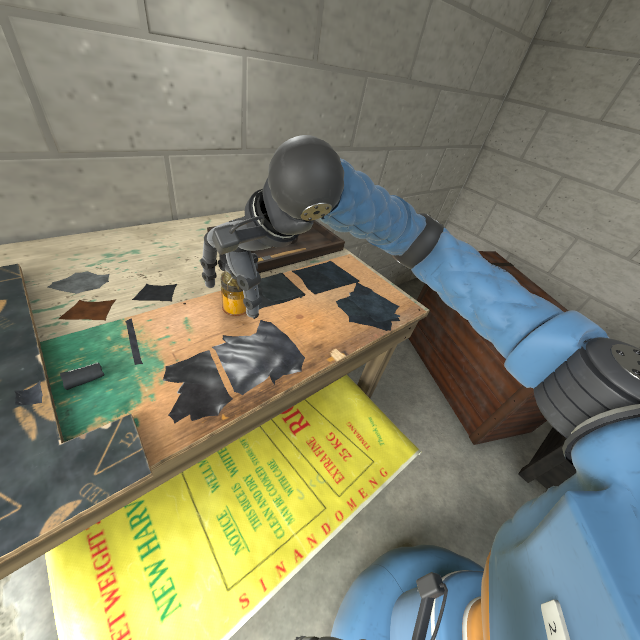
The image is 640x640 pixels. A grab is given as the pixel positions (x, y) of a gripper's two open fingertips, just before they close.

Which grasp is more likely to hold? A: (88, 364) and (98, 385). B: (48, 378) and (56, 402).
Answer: A

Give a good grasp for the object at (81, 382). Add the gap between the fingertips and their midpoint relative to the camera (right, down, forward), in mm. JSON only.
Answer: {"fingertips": [[73, 367], [81, 393]], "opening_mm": 57, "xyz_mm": [-364, 90, 453]}

